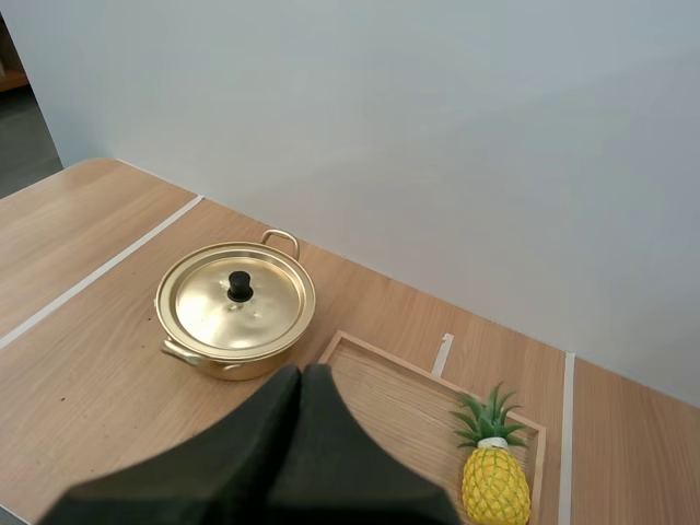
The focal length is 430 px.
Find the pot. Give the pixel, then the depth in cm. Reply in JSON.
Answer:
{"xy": [236, 311], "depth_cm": 45.0}

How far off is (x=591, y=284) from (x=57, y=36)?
811mm

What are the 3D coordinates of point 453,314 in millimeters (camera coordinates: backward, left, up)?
(-603, -143, -68)

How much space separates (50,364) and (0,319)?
93 millimetres

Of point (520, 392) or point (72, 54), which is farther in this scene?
point (72, 54)

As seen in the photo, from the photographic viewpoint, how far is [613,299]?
1.670 ft

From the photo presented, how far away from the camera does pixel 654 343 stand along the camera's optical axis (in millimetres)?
522

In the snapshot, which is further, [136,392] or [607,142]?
[136,392]

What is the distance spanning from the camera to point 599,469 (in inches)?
18.31

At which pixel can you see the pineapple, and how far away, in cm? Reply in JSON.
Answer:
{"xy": [496, 481], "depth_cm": 37.7}

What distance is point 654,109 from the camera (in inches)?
15.05

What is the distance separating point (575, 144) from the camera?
1.396ft

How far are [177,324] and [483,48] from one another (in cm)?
40.8

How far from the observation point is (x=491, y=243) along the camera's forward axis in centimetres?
53.1

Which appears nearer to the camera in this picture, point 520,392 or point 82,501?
point 82,501

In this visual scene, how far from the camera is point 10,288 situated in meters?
0.508

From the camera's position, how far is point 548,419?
501mm

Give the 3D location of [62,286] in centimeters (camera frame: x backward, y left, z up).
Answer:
(-52.4, 36.2, -2.4)

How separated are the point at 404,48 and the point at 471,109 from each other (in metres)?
0.095
